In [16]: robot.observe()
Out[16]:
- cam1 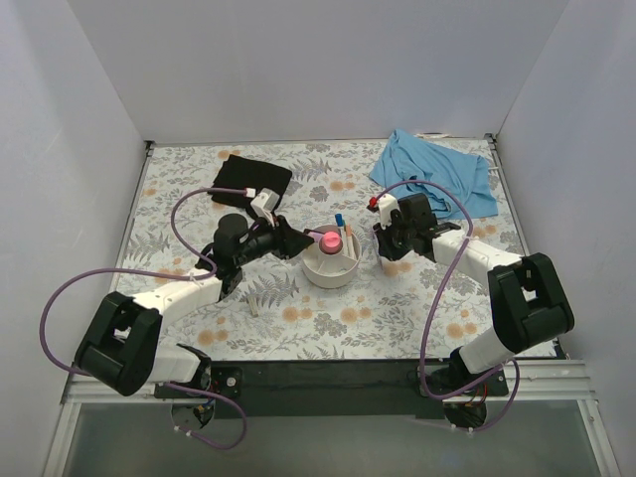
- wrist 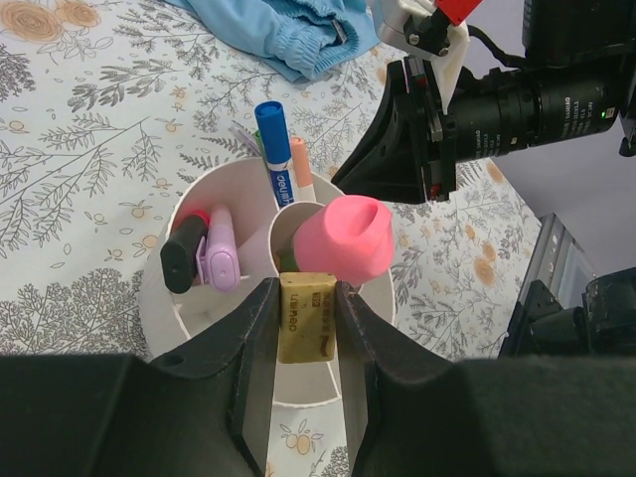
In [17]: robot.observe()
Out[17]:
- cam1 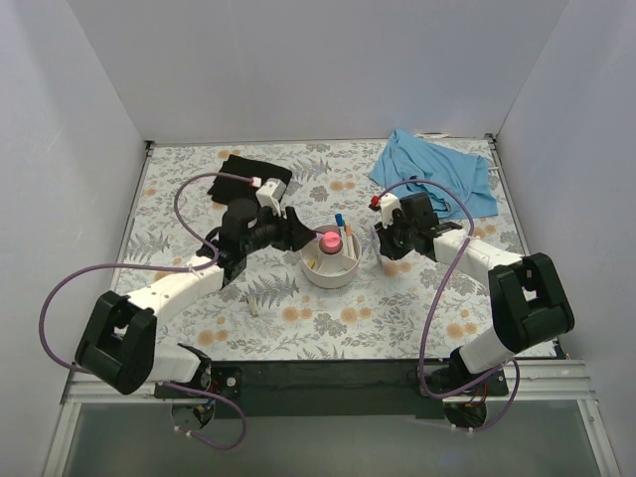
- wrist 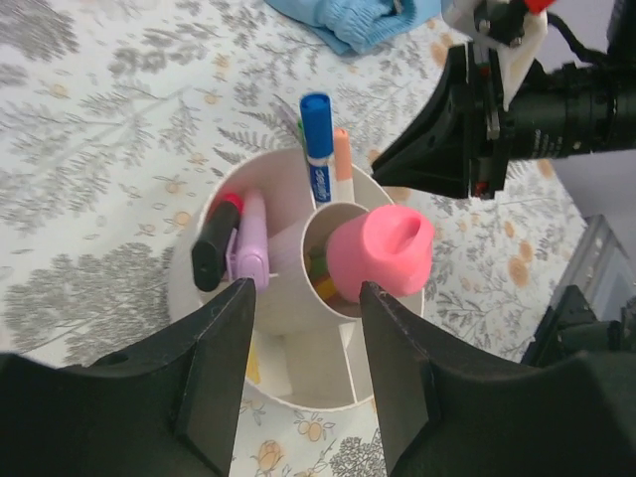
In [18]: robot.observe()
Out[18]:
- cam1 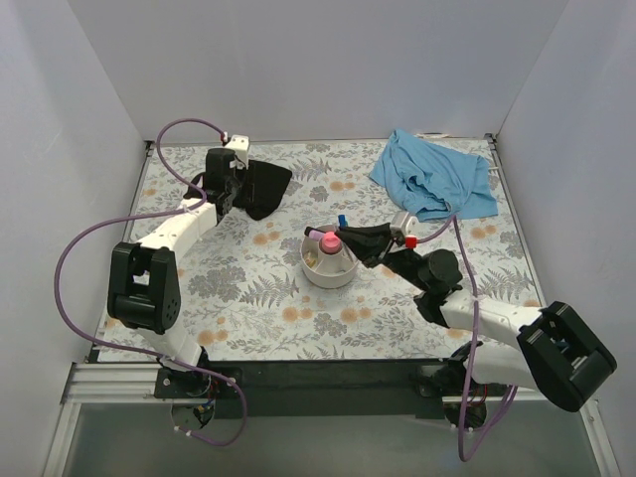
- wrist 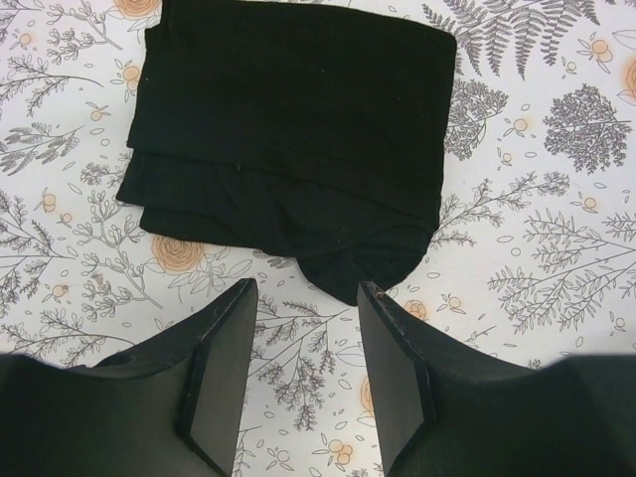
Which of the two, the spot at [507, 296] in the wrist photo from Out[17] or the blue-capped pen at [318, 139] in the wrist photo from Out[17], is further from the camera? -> The spot at [507, 296] in the wrist photo from Out[17].
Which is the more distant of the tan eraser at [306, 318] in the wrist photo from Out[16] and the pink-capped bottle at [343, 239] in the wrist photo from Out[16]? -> The pink-capped bottle.
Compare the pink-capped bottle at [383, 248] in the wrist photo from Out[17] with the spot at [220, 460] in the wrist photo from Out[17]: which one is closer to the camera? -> The spot at [220, 460] in the wrist photo from Out[17].
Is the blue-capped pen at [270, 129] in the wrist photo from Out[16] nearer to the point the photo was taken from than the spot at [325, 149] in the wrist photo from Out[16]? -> Yes.
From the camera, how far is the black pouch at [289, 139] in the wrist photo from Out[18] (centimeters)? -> Around 26.5 cm.
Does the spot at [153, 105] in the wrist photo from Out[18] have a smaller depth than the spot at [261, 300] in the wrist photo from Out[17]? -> No.
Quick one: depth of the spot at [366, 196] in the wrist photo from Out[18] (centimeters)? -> Around 25.7 cm.
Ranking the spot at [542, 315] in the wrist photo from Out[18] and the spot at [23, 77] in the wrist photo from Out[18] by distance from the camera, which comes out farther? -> The spot at [23, 77] in the wrist photo from Out[18].
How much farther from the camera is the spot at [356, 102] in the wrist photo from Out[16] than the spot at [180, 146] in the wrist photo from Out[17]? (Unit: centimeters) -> 20.3 cm.
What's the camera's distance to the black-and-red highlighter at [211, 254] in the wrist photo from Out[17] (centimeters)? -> Around 16.2 cm.
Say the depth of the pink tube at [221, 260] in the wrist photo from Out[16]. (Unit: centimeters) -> Around 17.0 cm.
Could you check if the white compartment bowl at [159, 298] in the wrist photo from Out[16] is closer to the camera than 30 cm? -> Yes.
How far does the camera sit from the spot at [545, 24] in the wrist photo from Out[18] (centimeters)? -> Around 28.1 cm.
